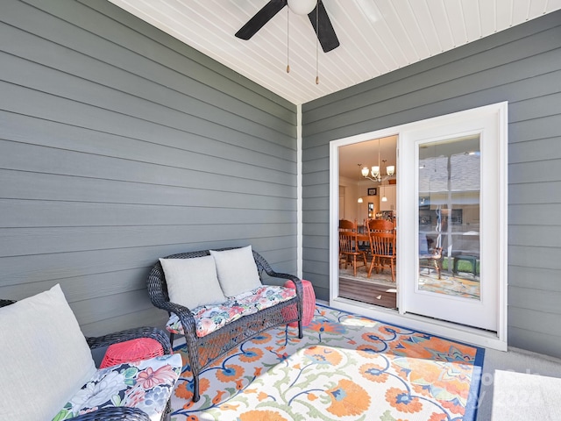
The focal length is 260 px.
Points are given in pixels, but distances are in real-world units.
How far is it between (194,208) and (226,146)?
78 centimetres

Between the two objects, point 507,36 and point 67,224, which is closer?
point 67,224

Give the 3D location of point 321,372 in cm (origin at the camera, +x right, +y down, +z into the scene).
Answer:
(30, 120, 195)

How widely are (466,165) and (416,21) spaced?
1402mm

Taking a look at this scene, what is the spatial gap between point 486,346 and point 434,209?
133 centimetres

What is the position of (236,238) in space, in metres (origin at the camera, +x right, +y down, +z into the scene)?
(-0.50, 0.31, 2.93)

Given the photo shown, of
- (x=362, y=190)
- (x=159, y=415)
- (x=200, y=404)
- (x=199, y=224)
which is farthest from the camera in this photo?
(x=362, y=190)

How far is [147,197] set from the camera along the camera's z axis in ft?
7.23

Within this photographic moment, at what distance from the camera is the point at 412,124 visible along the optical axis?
2.82 metres

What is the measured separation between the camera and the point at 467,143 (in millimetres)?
2592

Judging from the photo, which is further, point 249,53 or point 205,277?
point 249,53

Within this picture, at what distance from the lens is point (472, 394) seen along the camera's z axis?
1.71 metres

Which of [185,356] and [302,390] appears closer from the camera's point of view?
[302,390]

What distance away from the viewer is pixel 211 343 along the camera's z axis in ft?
6.09

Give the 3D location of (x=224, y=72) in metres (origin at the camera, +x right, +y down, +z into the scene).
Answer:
(-0.60, -1.49, 2.82)

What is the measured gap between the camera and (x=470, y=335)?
241cm

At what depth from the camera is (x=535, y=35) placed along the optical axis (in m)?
2.20

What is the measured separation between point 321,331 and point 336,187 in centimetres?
177

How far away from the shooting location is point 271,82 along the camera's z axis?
126 inches

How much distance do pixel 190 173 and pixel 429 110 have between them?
2503mm

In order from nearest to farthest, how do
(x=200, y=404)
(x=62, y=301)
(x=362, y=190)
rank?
(x=62, y=301)
(x=200, y=404)
(x=362, y=190)

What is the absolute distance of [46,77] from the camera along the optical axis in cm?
171

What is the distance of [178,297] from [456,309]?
263 cm
